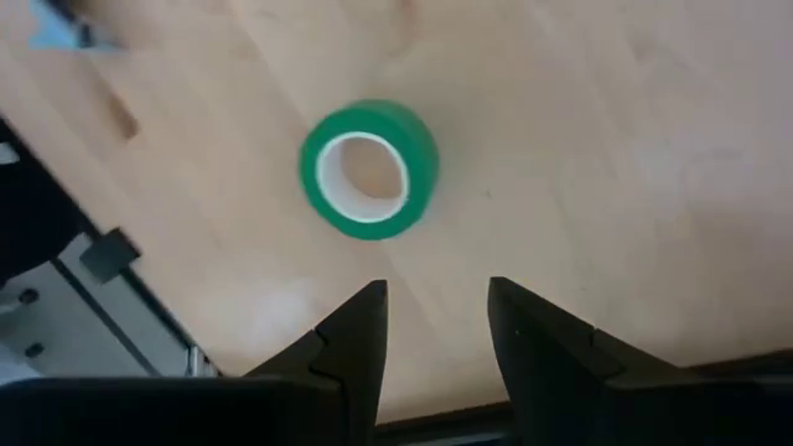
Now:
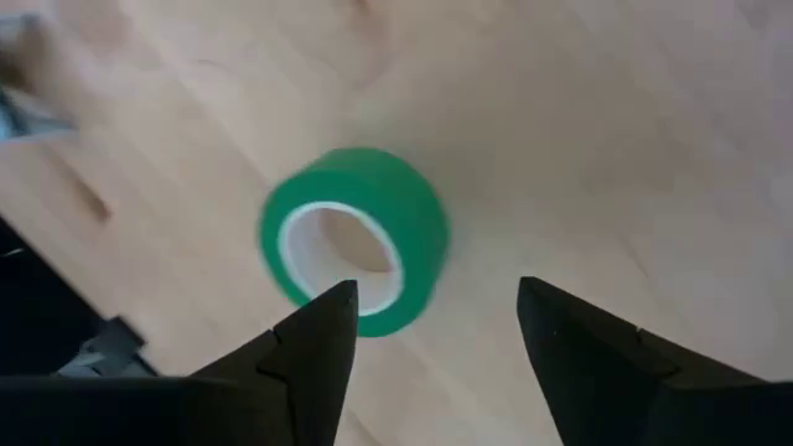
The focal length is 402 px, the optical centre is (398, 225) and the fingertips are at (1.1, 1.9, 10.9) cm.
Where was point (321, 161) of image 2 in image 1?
[360, 104]
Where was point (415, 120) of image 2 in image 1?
[428, 84]
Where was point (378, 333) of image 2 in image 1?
[381, 236]
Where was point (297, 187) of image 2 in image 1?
[342, 117]
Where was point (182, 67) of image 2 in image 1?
[245, 16]
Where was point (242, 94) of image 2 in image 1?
[293, 44]
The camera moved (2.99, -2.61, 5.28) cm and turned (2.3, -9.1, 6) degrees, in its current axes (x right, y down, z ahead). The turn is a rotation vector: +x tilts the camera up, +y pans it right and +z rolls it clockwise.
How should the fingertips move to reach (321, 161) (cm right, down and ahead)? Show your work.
Same point in image 1: (360, 104)
Lens distortion: small
Without the rotation = (360, 104) rotated by (-2.3, 9.1, -6) degrees = (413, 123)
Disparity in x = 413 − 321 = 92 px
Pixels from centre = 413 − 398 = 15 px
Depth = (focal length × move right − pixels from centre × move ahead) ÷ disparity = (402 × 2.99 − 15 × 5.28) ÷ 92 = (1201.98 − 79.2) ÷ 92 = 1122.78 ÷ 92 = 12.2 cm
Right of the camera = (x − centre x) × depth ÷ focal length = (321 − 398) × 12.2 ÷ 402 = -2.3 cm
Down from the camera = (y − centre y) × depth ÷ focal length = (161 − 225) × 12.2 ÷ 402 = -1.9 cm
Offset = (right, down, depth) − fingertips = (-2.3, -1.9, 12.2) − (1.1, 1.9, 10.9) = (-3.4, -3.8, 1.3) cm
Would the fingertips close on that exact spot? no
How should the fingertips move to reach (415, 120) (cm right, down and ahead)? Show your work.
Same point in image 1: (428, 84)
Lens distortion: small
Without the rotation = (428, 84) rotated by (-2.3, 9.1, -6) degrees = (478, 93)
Disparity in x = 478 − 415 = 63 px
Pixels from centre = 478 − 398 = 80 px
Depth = (focal length × move right − pixels from centre × move ahead) ÷ disparity = (402 × 2.99 − 80 × 5.28) ÷ 63 = (1201.98 − 422.4) ÷ 63 = 779.58 ÷ 63 = 12.4 cm
Right of the camera = (x − centre x) × depth ÷ focal length = (415 − 398) × 12.4 ÷ 402 = 0.5 cm
Down from the camera = (y − centre y) × depth ÷ focal length = (120 − 225) × 12.4 ÷ 402 = -3.2 cm
Offset = (right, down, depth) − fingertips = (0.5, -3.2, 12.4) − (1.1, 1.9, 10.9) = (-0.6, -5.1, 1.5) cm
Would the fingertips close on that exact spot? no
